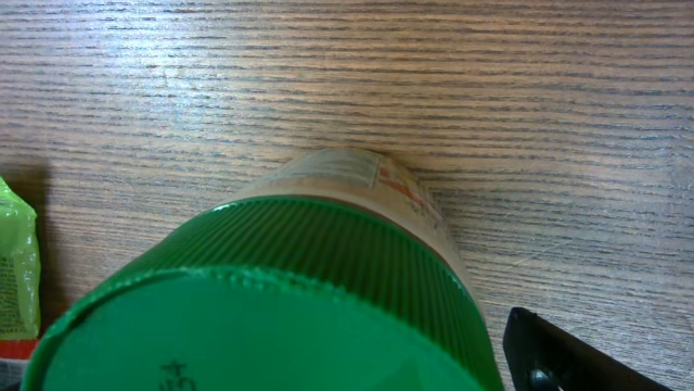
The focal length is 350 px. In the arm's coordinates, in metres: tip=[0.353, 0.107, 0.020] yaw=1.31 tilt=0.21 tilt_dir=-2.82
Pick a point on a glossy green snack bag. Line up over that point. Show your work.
Glossy green snack bag: pixel (20, 266)
Going straight down, the gripper lands at: (354, 270)
Gap right in the image ≈ -0.132 m
Gap up in the image ≈ -0.005 m
Image right, in the arm's axes = (cos(yaw), sin(yaw)) = (cos(1.31), sin(1.31)) = (0.258, 0.966)
Image up, in the arm's axes = (-sin(yaw), cos(yaw)) = (-0.966, 0.258)
Move = gap right × image right + gap up × image up = -0.132 × (0.258, 0.966) + (-0.005) × (-0.966, 0.258) = (-0.029, -0.129) m
Target = tip + move = (0.353, 0.107) + (-0.029, -0.129) = (0.324, -0.022) m
Length of the move = √((-0.029)² + (-0.129)²) = 0.132 m
Lined up before moving (within 0.02 m)? 0.132 ≥ 0.02, so no
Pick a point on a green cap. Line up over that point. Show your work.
Green cap: pixel (290, 297)
Going straight down, the gripper lands at: (354, 270)
Gap right in the image ≈ 0.001 m
Gap up in the image ≈ 0.038 m (as if seen from straight overhead; perspective puts the point's pixel below the landing spot)
Image right, in the arm's axes = (cos(yaw), sin(yaw)) = (cos(1.31), sin(1.31)) = (0.258, 0.966)
Image up, in the arm's axes = (-sin(yaw), cos(yaw)) = (-0.966, 0.258)
Move = gap right × image right + gap up × image up = 0.001 × (0.258, 0.966) + 0.038 × (-0.966, 0.258) = (-0.036, 0.011) m
Target = tip + move = (0.353, 0.107) + (-0.036, 0.011) = (0.317, 0.118) m
Length of the move = √((-0.036)² + 0.011²) = 0.038 m
Lined up before moving (within 0.02 m)? 0.038 ≥ 0.02, so no
